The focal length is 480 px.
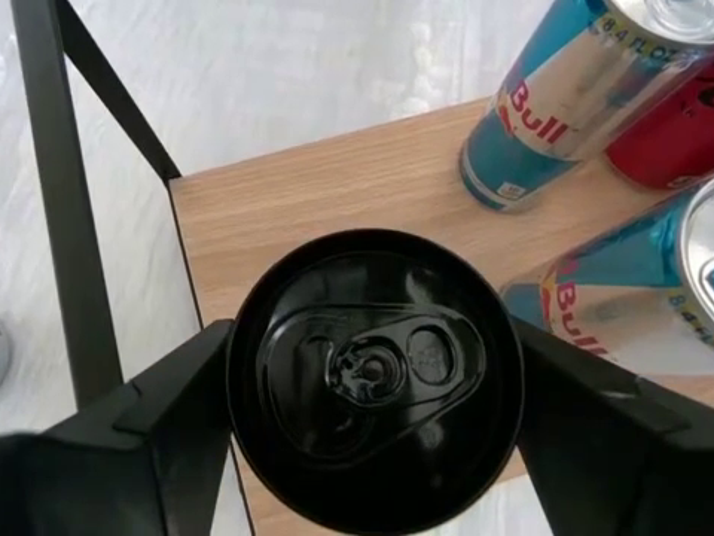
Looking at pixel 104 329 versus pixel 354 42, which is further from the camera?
pixel 354 42

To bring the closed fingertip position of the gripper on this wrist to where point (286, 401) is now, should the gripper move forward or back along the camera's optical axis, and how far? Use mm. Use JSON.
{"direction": "back", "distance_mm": 20}

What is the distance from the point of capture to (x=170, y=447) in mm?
63

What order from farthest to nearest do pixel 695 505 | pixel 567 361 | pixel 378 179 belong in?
pixel 378 179, pixel 567 361, pixel 695 505

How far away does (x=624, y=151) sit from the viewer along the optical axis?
0.269 metres

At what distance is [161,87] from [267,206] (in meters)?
0.139

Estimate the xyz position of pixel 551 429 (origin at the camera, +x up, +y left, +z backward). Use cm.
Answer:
(-2.8, -3.4, -8.7)

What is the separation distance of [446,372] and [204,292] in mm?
175

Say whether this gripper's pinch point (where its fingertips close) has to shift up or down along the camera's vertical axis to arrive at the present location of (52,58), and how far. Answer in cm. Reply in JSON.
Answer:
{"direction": "up", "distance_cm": 7.4}

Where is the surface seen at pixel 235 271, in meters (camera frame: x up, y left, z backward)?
(-0.002, 0.062, -0.242)

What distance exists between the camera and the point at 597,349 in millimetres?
175

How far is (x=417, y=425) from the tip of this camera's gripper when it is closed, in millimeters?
24

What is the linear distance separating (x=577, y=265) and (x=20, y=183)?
318 millimetres

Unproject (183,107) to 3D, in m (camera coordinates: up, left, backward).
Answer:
(0.107, 0.116, -0.315)

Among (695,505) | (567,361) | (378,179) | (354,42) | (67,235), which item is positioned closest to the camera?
(695,505)

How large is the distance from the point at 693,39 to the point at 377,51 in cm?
22.6

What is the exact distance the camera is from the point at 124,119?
0.192 m

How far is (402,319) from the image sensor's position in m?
0.094

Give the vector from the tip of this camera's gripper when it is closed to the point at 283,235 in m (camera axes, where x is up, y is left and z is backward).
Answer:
(0.035, 0.040, -0.139)

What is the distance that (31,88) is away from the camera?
120 millimetres

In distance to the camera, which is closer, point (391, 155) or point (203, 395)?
point (203, 395)

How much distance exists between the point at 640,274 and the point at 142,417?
138 mm

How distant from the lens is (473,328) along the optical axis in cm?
9.3

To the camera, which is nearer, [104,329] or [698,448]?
[698,448]

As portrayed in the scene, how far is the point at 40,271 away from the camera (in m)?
0.280

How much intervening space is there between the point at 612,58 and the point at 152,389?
0.549ft

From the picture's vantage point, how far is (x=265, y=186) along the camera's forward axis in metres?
0.255
